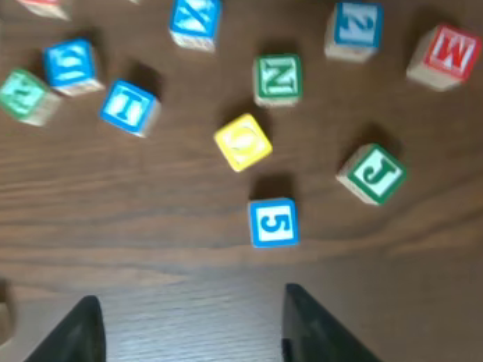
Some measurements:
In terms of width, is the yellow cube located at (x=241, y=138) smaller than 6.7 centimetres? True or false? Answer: True
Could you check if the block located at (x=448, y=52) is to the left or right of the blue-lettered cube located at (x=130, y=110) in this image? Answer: right
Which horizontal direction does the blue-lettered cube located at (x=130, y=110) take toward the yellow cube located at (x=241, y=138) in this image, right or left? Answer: right
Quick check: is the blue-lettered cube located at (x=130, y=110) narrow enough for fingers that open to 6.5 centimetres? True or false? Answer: True
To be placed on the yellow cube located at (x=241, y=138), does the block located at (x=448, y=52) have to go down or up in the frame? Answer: down
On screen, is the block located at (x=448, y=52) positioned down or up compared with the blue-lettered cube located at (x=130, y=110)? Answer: up
